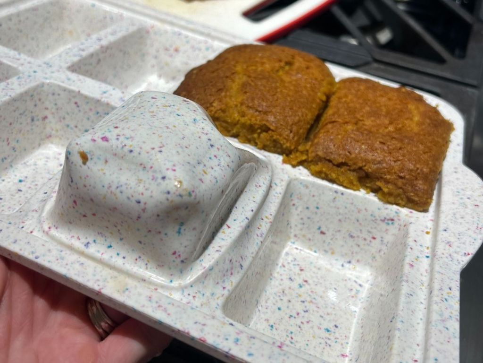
Prompt: Determine whether the golden brown baked loaf @ (x=379, y=143) is wider than 3 centimeters. Return a boolean.
Response: True

Prompt: Estimate depth: the golden brown baked loaf @ (x=379, y=143).
Response: Roughly 32.2 centimeters

